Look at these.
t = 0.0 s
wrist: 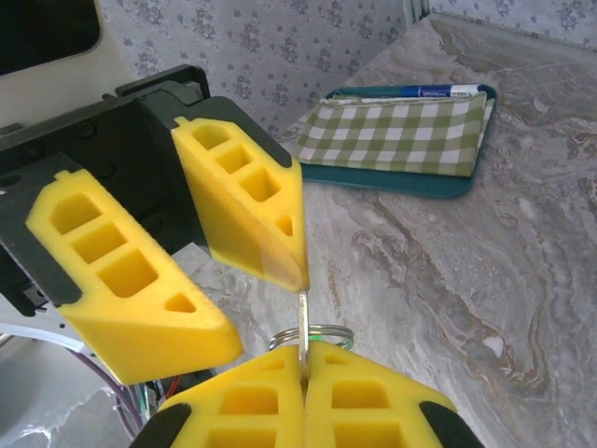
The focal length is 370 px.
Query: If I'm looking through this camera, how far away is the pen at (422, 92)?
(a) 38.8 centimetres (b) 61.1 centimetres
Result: b
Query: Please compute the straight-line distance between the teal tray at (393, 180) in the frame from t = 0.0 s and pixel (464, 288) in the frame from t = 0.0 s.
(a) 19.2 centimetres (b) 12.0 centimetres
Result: a
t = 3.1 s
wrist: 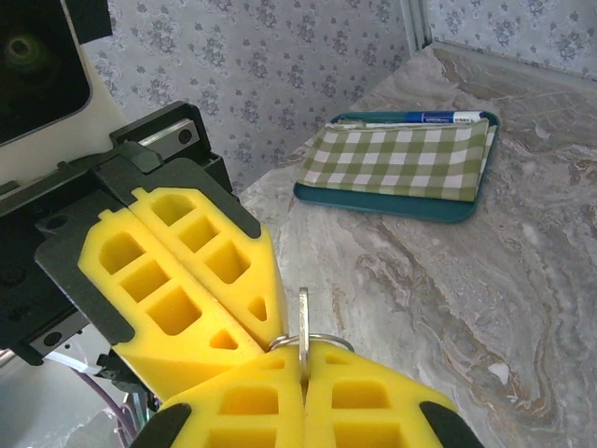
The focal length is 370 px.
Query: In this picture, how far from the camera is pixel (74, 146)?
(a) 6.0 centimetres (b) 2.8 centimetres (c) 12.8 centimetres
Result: c
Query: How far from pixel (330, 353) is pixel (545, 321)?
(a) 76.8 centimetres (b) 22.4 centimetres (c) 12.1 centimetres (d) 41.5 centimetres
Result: d
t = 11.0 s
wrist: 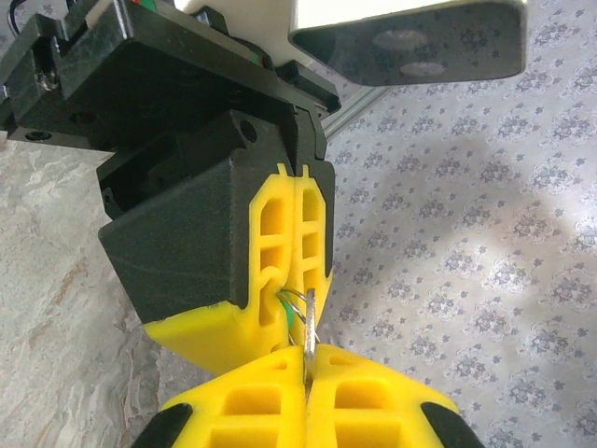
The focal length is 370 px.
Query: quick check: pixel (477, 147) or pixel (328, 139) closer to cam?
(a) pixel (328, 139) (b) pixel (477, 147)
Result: b
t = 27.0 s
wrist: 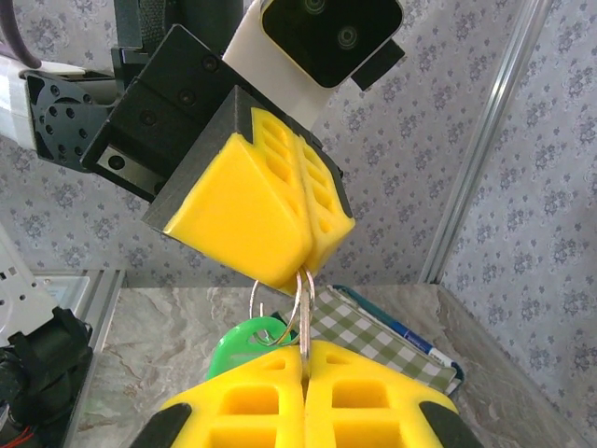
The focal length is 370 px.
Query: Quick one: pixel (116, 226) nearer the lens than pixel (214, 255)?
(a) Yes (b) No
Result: b
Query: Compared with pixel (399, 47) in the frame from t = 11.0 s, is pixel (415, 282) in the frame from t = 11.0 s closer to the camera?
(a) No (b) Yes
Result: a
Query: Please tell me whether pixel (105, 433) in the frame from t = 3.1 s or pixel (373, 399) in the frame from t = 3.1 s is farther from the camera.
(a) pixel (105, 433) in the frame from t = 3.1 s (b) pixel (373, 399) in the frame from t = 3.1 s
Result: a
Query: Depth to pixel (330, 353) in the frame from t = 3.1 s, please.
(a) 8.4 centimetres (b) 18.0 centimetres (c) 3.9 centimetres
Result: a
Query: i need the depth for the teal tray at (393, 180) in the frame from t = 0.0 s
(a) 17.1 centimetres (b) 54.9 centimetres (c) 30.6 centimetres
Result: b
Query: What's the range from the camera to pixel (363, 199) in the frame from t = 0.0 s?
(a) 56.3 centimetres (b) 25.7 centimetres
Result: a
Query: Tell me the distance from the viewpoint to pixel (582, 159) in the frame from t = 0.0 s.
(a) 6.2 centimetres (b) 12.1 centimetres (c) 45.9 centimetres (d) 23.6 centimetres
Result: c
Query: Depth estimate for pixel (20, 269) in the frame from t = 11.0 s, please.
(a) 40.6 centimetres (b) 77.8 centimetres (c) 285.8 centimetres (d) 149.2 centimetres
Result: a
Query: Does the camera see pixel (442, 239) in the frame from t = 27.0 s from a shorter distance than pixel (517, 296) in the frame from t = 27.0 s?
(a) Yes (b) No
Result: b
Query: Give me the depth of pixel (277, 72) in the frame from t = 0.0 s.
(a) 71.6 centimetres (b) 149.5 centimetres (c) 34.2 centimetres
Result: a
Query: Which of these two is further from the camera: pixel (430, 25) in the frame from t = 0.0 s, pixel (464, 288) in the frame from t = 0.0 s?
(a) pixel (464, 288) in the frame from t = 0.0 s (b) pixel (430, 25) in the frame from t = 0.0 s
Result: b
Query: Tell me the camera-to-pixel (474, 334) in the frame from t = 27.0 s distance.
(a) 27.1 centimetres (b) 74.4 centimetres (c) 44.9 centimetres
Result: b
